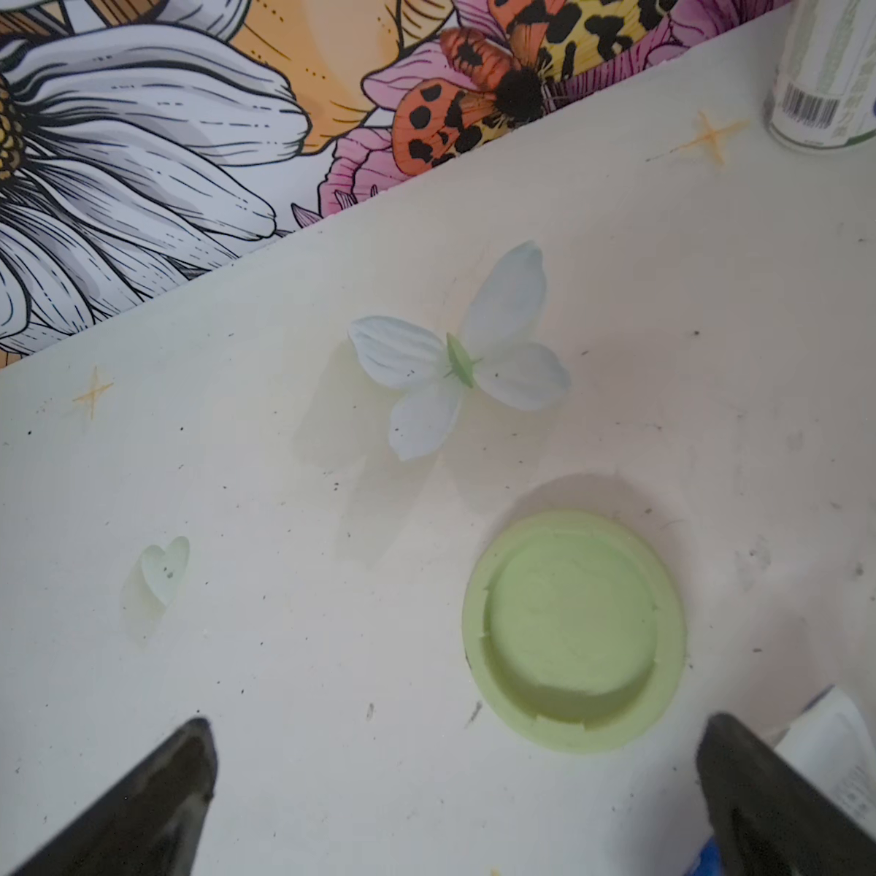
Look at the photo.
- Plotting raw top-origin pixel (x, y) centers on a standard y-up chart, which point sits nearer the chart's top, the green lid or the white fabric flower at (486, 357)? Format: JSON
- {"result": "the green lid"}
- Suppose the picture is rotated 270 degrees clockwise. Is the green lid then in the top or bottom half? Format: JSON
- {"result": "top"}
